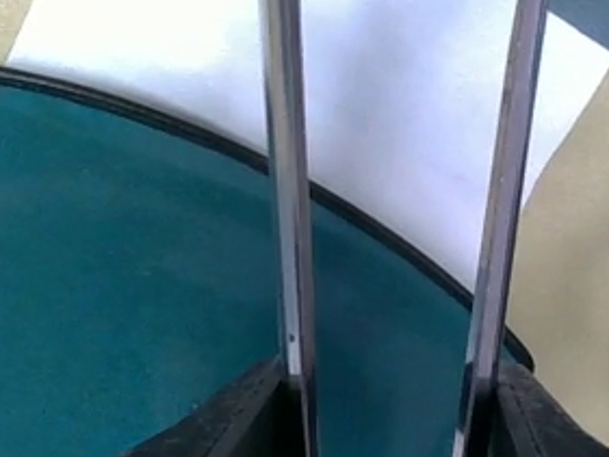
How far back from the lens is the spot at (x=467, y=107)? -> About 23.7 centimeters.
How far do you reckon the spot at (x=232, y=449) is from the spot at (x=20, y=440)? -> About 16.3 centimeters.
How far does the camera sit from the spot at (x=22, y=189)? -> About 22.0 centimeters.
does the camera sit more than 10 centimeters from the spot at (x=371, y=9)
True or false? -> True.
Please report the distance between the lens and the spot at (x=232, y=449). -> About 10.1 centimeters.
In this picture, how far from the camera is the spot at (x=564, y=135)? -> About 24.1 centimeters.
